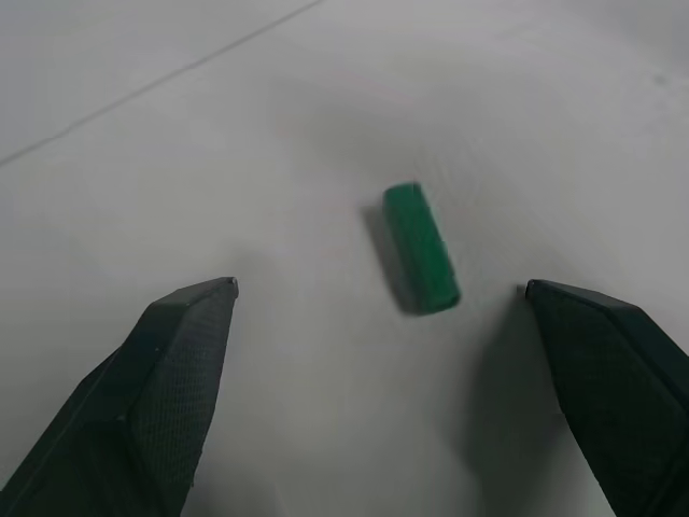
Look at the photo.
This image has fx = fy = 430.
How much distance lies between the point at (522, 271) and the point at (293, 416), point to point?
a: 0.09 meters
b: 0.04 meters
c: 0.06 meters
c: 0.06 meters
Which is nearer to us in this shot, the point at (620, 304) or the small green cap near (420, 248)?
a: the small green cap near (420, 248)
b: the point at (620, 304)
b: the point at (620, 304)
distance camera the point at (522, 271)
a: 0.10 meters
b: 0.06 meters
a: 0.10 meters
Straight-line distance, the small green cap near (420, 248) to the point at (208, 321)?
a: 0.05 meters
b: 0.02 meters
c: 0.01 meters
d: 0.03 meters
a: 0.05 meters
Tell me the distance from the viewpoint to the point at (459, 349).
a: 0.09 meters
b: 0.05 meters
a: 0.09 meters
